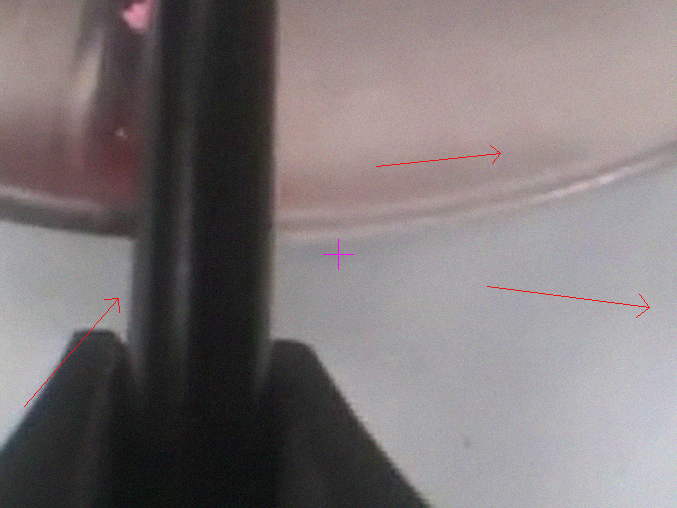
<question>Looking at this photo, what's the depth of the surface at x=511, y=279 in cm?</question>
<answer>14.5 cm</answer>
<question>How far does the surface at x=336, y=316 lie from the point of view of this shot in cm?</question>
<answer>14.0 cm</answer>
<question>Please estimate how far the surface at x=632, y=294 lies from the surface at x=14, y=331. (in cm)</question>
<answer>8.1 cm</answer>
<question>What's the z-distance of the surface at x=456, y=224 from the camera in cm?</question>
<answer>14.2 cm</answer>
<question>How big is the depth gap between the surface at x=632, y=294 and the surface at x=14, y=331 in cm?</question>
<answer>2.1 cm</answer>
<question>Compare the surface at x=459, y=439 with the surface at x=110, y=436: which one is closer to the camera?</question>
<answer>the surface at x=110, y=436</answer>
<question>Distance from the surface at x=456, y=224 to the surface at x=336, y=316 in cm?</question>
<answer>2.0 cm</answer>
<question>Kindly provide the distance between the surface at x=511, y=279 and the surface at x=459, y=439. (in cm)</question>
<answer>2.2 cm</answer>
